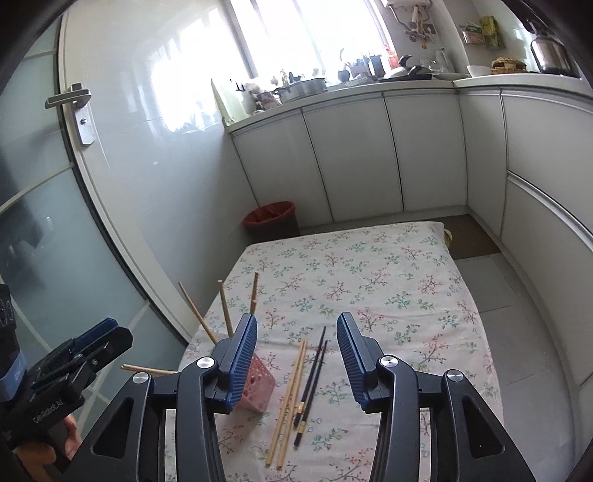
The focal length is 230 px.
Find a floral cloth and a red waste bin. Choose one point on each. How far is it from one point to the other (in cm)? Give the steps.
Floral cloth: at (396, 277), depth ≈ 46.4 cm
Red waste bin: at (272, 221), depth ≈ 98.6 cm
Difference in the image plane ≈ 38.2 cm
Depth difference = 98.6 − 46.4 = 52.2 cm
Total distance = √(difference in the image plane² + depth difference²) = √(38.2² + 52.2²) = 64.7 cm
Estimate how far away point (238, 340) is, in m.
0.10
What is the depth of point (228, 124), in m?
1.00
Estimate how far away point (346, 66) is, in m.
1.12
